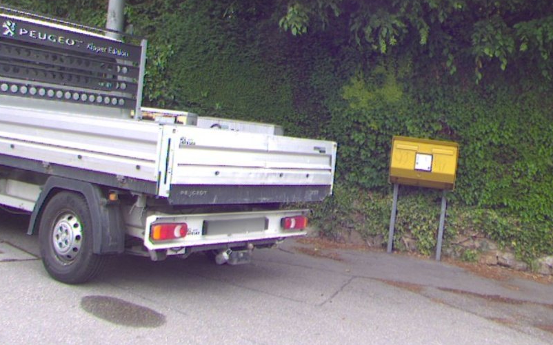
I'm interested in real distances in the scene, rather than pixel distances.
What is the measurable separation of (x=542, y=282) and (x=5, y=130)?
6.31m

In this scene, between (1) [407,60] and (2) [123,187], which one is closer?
(2) [123,187]

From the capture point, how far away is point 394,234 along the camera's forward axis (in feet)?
29.4

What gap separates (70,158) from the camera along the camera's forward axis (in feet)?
18.5

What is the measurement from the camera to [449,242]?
892 centimetres

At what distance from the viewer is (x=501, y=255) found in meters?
8.86

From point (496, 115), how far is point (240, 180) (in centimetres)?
452

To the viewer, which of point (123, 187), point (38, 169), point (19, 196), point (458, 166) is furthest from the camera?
point (458, 166)

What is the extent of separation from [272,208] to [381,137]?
9.77 ft

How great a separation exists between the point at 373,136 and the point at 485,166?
1.53 m

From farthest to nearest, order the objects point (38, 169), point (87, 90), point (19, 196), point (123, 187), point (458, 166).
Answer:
point (458, 166) > point (87, 90) > point (19, 196) > point (38, 169) > point (123, 187)

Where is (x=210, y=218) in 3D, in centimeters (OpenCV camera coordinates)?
(-51, 36, 564)

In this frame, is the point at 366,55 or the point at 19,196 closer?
the point at 19,196

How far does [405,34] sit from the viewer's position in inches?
330

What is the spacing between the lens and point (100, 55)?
776 cm

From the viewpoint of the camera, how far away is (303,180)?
6.11 meters

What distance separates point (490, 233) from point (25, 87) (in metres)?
5.81

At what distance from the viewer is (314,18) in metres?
8.58

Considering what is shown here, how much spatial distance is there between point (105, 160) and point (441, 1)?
429 centimetres

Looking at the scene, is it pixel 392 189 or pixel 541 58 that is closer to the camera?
pixel 541 58

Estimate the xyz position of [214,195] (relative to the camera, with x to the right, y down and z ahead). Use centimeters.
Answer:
(-46, 17, 532)

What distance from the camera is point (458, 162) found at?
8550mm

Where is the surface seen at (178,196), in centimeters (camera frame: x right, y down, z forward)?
(-70, 17, 512)
